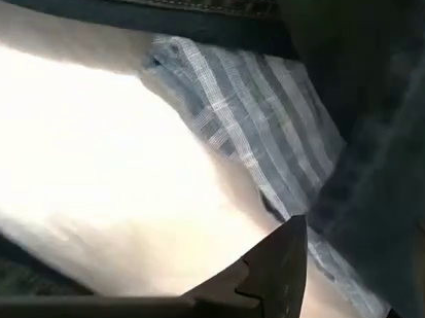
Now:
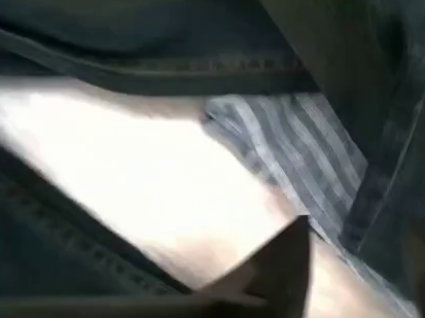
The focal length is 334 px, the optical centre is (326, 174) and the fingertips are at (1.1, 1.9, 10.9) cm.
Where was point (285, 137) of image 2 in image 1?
[247, 93]
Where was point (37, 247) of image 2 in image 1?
out of view
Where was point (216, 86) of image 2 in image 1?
[168, 22]
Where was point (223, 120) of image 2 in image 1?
[171, 66]
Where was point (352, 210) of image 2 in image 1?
[329, 181]
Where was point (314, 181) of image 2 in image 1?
[278, 150]
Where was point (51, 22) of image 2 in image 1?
out of view
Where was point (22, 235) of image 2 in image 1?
out of view
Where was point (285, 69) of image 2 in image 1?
[254, 14]
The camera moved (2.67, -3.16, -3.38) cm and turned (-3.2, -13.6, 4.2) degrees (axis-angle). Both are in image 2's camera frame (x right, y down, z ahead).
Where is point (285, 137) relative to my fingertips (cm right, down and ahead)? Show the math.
Match in image 1: (247, 93)
Lens distortion: small
Corrected for the turn = (247, 93) rotated by (3.2, 13.6, -4.2) degrees = (321, 79)
Parallax in y = 79 - 137 = -58 px
Pixels from centre = 79 - 174 = -95 px
Depth = (focal length * move down - pixels from centre * move ahead) / parallax = (334 * (-3.16) - (-95) * (-3.38)) / (-58) = (-1055.44 - 321.1) / (-58) = -1376.54 / (-58) = 23.7 cm
Right of the camera = (x - centre x) * depth / focal length = (285 - 326) * 23.7 / 334 = -2.9 cm
Down from the camera = (y - centre y) * depth / focal length = (137 - 174) * 23.7 / 334 = -2.6 cm
Offset = (right, down, depth) - fingertips = (-2.9, -2.6, 23.7) - (1.1, 1.9, 10.9) = (-4.0, -4.5, 12.8) cm
Between the fingers? no
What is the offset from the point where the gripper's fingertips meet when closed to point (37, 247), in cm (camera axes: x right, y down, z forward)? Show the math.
Match in image 1: out of view, so can't triangulate
Depth by eye ~ 21.1 cm
Right of the camera ~ -18.5 cm
Down from the camera ~ 4.7 cm
Offset = (right, down, depth) - fingertips = (-18.5, 4.7, 21.1) - (1.1, 1.9, 10.9) = (-19.6, 2.8, 10.2) cm
Between the fingers? no
